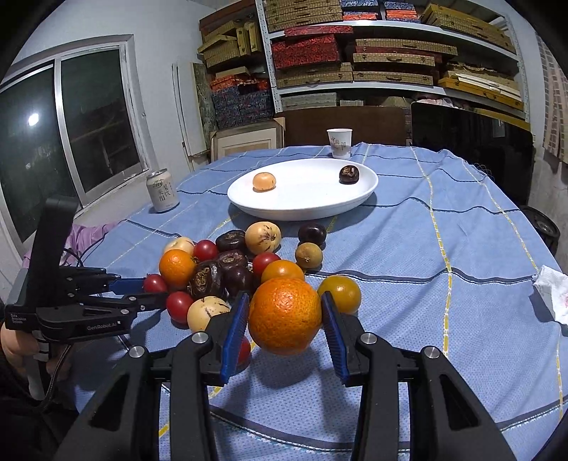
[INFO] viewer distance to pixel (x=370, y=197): 35.0 centimeters
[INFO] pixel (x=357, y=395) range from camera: 11.1 centimeters
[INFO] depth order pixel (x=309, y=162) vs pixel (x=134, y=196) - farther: pixel (x=134, y=196)
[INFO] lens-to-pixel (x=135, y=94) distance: 98.7 centimeters
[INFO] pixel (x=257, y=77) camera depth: 168.9 centimeters
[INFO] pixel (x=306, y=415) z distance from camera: 10.5 centimeters
